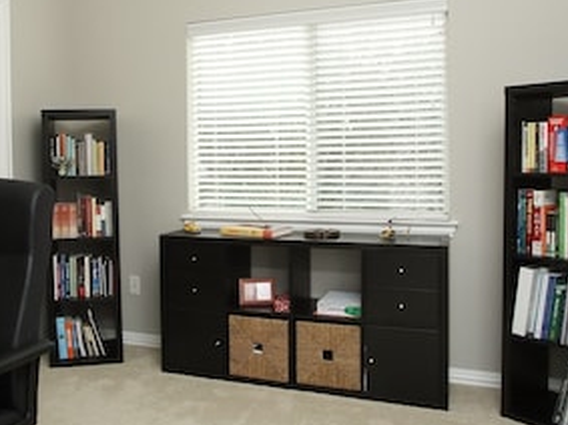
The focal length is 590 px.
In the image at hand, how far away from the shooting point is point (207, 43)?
12.0 feet

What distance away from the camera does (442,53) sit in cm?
328

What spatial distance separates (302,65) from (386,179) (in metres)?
0.84

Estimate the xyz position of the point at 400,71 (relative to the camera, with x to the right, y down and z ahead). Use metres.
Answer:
(0.64, -0.81, 3.36)

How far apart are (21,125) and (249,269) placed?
1.67 m

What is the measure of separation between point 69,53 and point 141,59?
1.86 ft

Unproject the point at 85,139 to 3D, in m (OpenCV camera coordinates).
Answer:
(-1.23, -0.45, 3.47)

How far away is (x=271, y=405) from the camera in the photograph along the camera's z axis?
3.02 m

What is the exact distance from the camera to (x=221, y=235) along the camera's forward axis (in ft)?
10.9

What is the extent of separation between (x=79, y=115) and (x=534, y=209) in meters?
2.50

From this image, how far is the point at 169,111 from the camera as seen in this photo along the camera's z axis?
3718mm

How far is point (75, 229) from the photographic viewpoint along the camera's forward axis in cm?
343

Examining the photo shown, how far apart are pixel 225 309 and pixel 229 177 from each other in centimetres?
88

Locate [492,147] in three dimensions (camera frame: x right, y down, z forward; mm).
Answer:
(1080, -358, 3223)

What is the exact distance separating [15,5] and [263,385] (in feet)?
8.79

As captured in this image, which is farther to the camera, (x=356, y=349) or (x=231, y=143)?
(x=231, y=143)

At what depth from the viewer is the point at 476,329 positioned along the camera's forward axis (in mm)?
3353

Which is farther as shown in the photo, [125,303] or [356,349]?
[125,303]

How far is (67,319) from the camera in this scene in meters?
3.47

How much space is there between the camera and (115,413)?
2850 mm
